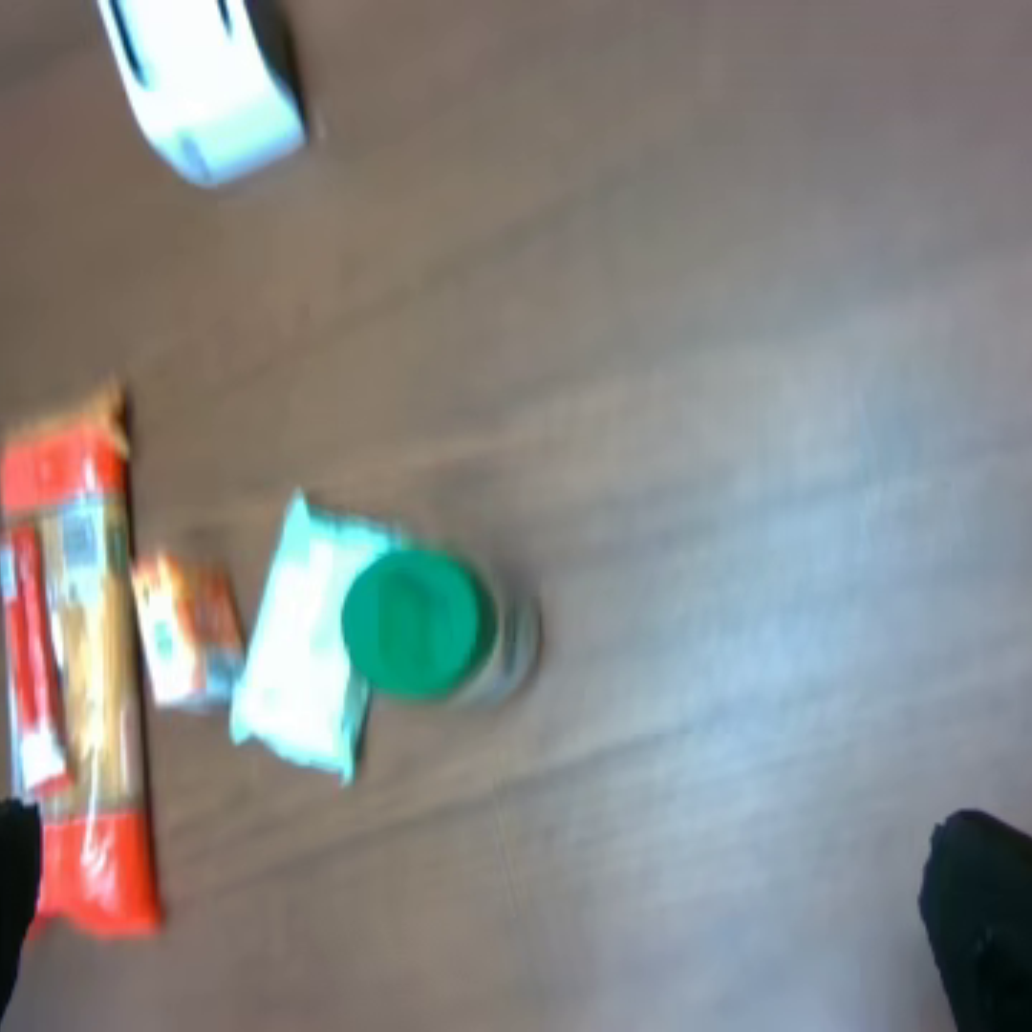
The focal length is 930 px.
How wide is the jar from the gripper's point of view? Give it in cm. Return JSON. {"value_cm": 6.1}
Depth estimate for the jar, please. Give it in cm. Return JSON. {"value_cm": 39.0}
